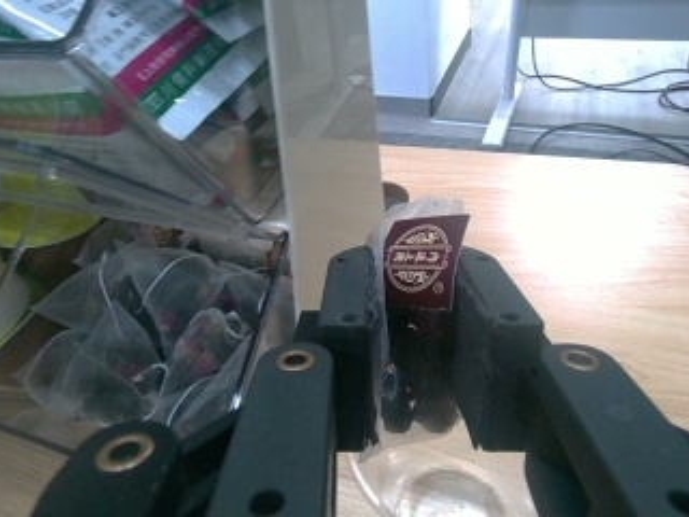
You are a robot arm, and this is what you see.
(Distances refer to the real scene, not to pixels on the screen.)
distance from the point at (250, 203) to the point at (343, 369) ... 88 millimeters.
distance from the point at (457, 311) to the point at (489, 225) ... 266 millimeters.
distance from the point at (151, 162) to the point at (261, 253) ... 103 millimeters.
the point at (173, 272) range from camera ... 222 millimeters.
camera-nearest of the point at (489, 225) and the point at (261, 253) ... The point at (261, 253).
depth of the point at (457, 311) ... 90 millimeters.
